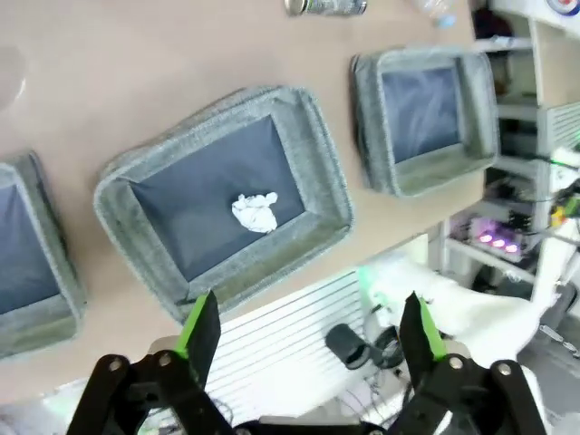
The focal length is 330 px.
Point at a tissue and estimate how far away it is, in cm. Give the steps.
Location: (255, 211)
Opposite edges: (232, 212), (272, 212)
Apparent span = 272 − 232 = 40 px
Real span ≈ 5.6 cm
Distance = focal length × real span / apparent span = 330 × 5.6 / 40 = 46.2 cm
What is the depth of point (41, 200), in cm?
31.8
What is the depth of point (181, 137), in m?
0.374
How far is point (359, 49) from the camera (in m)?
0.501
